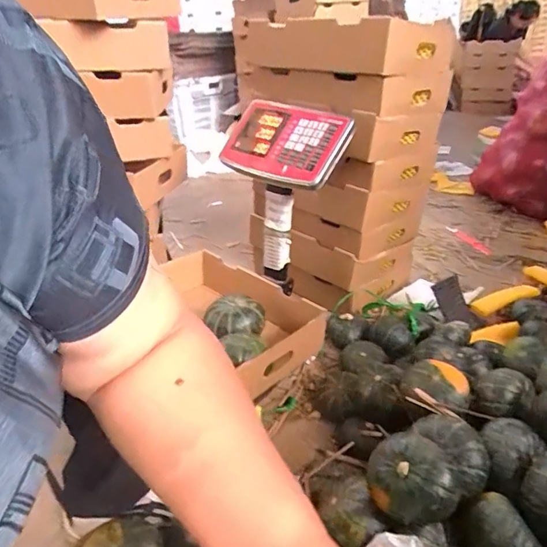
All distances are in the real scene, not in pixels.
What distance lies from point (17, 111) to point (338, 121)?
683 millimetres

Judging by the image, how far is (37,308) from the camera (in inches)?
8.82

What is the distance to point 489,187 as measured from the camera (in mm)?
1690

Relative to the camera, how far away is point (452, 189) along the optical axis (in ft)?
6.155

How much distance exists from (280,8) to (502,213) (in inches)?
49.79

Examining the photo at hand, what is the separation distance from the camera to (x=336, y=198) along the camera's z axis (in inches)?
37.74

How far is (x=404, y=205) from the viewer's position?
40.18 inches

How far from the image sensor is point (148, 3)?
2.966 feet

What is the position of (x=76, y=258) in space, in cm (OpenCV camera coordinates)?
(-9.6, -0.7, 21.8)

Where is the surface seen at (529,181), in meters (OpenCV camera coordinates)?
(0.886, -0.319, 1.549)

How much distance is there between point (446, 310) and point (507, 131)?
975 mm

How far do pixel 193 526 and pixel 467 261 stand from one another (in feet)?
4.046

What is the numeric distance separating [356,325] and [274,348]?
30.6 centimetres

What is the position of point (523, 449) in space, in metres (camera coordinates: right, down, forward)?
(0.304, 0.214, 0.544)

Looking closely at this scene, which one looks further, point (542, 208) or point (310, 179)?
point (542, 208)

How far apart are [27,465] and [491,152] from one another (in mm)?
1809

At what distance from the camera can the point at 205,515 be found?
262mm

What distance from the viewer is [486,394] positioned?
627 mm

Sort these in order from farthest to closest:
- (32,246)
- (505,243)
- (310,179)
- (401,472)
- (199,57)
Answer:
(199,57)
(505,243)
(310,179)
(401,472)
(32,246)

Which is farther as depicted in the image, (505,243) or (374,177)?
(505,243)

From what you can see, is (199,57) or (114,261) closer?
(114,261)

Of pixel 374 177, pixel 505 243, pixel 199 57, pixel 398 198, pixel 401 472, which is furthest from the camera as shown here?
pixel 199 57

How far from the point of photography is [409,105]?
0.871 m
